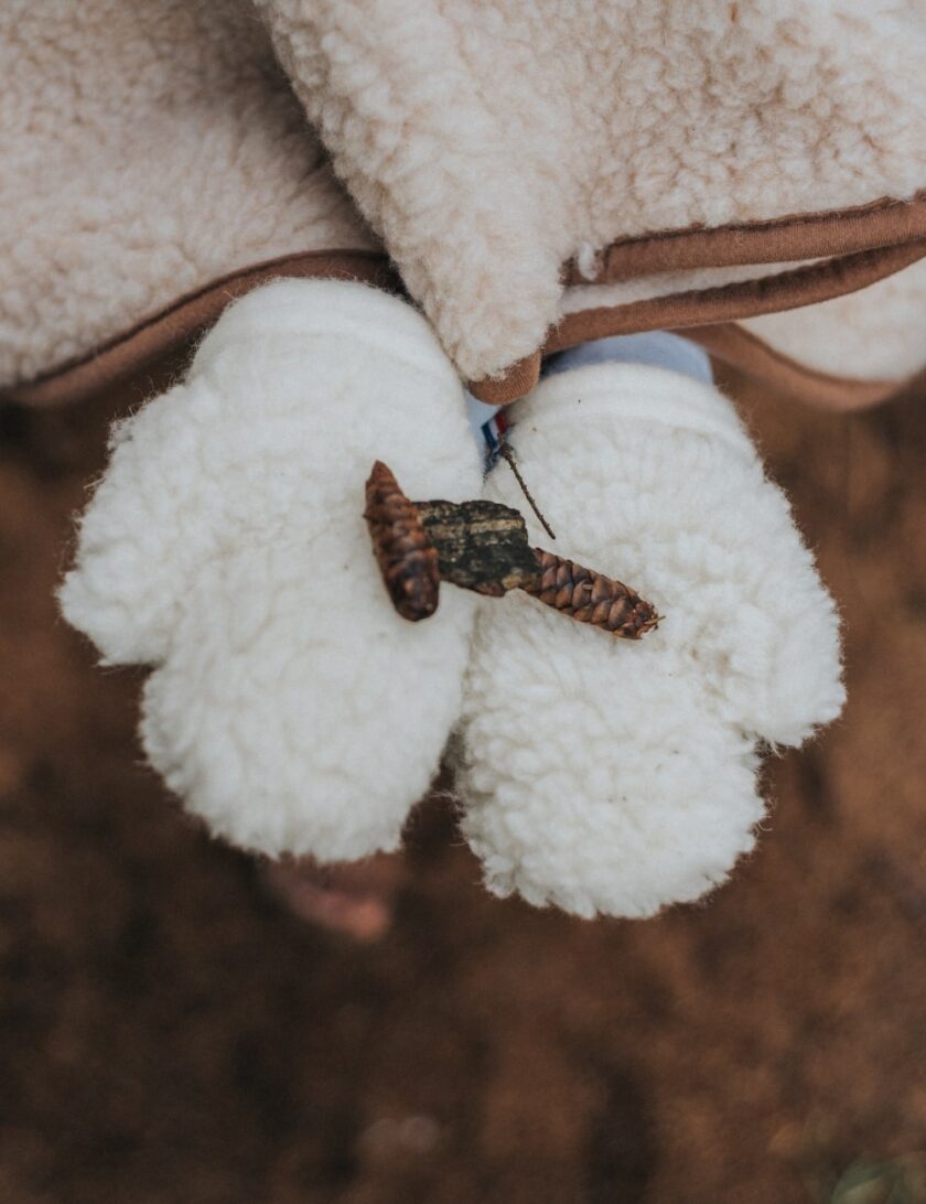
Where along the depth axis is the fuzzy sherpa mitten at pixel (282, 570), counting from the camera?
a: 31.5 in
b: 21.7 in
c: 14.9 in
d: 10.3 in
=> d
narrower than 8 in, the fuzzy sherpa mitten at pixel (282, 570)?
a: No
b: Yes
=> b
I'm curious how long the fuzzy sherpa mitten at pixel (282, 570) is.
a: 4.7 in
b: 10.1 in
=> a
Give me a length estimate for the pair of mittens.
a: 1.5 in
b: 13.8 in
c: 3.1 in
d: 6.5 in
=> d
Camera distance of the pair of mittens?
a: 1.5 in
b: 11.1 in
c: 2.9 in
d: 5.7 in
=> b
